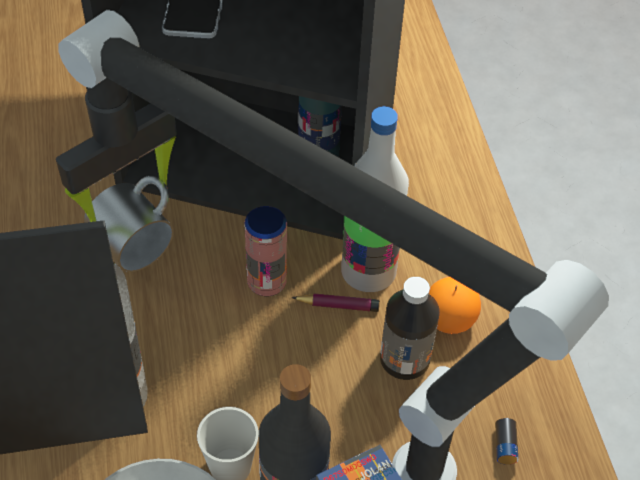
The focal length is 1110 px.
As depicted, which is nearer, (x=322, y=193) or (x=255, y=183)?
(x=322, y=193)

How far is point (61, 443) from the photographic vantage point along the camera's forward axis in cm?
125.0

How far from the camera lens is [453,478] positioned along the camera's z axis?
129.1 cm

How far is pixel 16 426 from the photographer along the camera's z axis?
1203mm

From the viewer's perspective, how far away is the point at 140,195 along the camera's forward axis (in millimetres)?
1432

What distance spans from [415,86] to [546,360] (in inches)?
20.38

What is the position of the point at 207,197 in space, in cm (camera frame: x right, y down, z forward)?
(-16.0, -6.0, 156.8)

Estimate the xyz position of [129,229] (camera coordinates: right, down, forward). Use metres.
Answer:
(-0.239, -0.013, 1.386)

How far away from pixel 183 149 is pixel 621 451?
1027 mm

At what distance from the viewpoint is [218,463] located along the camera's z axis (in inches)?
49.22

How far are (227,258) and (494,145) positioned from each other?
45.78 inches

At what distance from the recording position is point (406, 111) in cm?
169.8

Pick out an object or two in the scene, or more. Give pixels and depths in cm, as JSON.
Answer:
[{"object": "can", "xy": [266, 250], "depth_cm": 139.6}, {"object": "cup", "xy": [228, 442], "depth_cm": 133.0}]

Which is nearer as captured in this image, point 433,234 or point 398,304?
point 433,234

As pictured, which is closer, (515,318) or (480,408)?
(515,318)

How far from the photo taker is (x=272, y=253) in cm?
140.4

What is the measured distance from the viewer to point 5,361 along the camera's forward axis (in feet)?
3.61

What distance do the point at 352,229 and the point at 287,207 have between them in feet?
0.60
